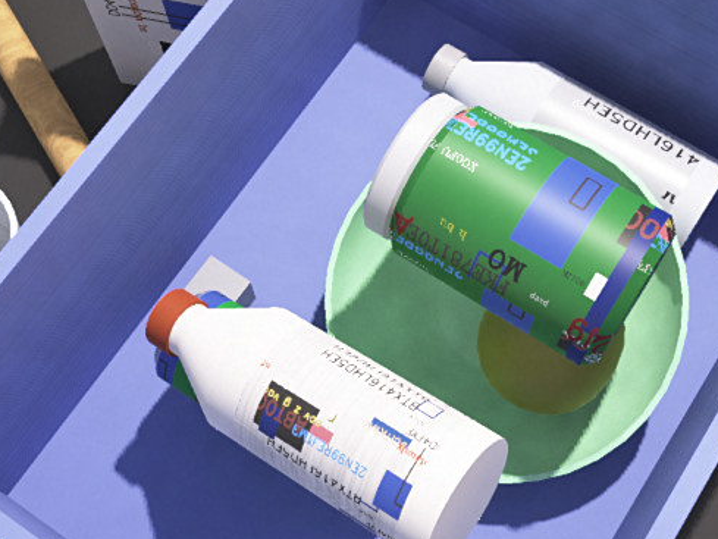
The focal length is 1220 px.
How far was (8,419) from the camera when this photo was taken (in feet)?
1.988

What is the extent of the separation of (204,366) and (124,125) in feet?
0.374

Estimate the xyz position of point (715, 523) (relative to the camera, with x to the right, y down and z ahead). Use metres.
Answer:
(0.189, 0.135, 0.644)

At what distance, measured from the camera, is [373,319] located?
2.178 feet

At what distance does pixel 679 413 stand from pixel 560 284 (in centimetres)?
18.0

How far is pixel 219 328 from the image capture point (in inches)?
21.45

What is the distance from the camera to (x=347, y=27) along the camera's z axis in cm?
72.1

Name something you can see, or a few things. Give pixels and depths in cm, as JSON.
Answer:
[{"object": "bottle", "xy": [335, 422], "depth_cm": 50.6}, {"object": "jar", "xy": [517, 226], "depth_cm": 52.6}]

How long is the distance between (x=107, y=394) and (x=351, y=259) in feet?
0.512

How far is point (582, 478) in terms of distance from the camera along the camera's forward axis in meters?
0.652

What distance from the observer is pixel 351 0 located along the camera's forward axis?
2.307 ft

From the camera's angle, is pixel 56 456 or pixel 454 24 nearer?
pixel 56 456

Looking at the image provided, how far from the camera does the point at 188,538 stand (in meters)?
0.648

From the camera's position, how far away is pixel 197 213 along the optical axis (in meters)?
0.675

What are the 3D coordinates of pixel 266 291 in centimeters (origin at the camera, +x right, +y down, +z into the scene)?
(-5.3, 1.3, 69.5)

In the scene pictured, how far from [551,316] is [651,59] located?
20.3 cm
